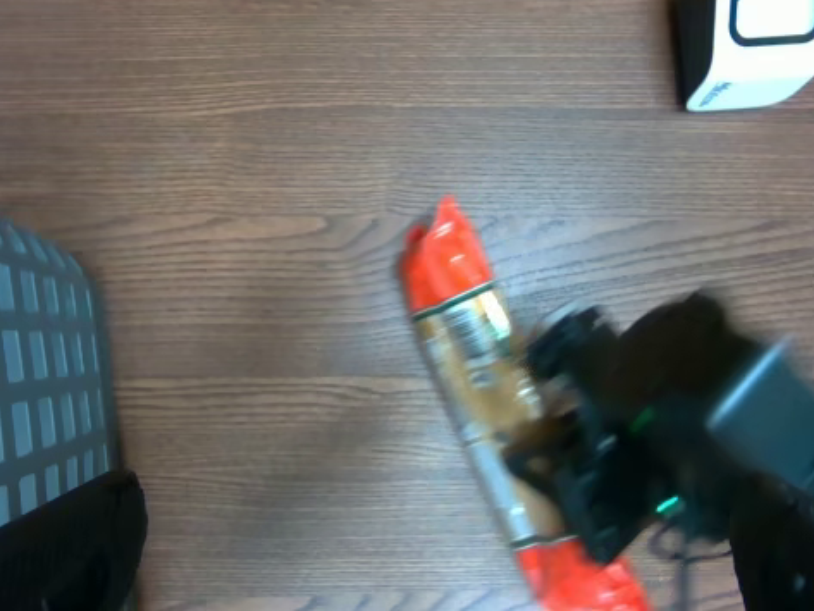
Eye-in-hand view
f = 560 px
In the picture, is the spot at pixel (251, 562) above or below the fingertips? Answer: below
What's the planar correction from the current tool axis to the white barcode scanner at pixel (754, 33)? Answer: 23.0 cm right; 7.1 cm up
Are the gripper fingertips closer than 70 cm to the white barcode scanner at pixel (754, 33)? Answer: yes
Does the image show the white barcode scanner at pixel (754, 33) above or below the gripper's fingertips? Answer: above
